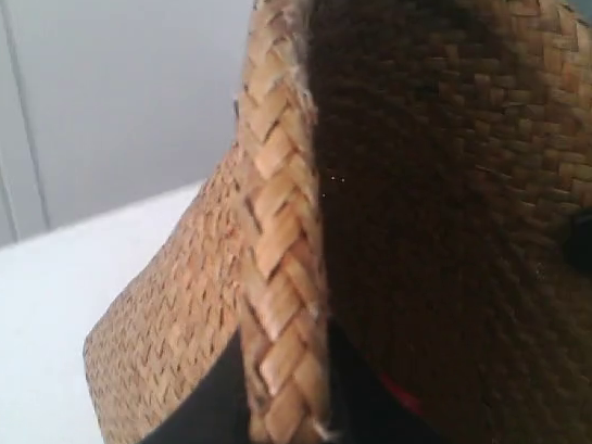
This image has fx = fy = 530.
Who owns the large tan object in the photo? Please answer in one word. Unknown
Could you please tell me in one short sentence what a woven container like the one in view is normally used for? It is normally used for holding or carrying things.
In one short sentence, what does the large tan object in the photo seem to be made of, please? It seems to be made of woven natural plant fibre, such as straw or reed.
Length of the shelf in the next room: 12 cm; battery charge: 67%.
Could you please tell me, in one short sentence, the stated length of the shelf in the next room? The shelf in the next room is stated to be 12 cm long.
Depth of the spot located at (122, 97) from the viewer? Maybe 63.7 cm.
